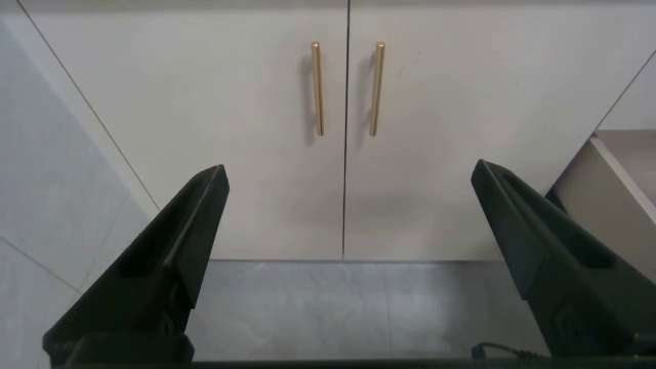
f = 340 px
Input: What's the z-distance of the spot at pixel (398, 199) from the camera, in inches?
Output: 25.4 inches.
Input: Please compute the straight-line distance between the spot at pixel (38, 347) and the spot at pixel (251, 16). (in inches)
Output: 20.8 inches.
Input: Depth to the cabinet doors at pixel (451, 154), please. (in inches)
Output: 21.7 inches.
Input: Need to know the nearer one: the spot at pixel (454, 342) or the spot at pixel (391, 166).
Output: The spot at pixel (391, 166).
